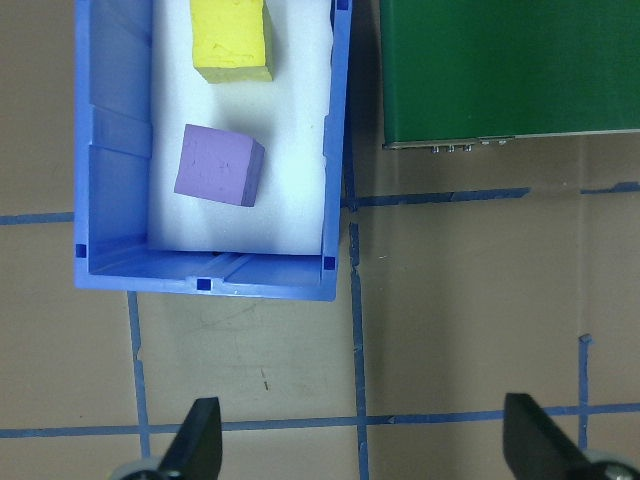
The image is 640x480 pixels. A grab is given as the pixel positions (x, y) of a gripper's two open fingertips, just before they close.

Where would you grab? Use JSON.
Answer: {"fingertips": [[178, 159], [266, 176]]}

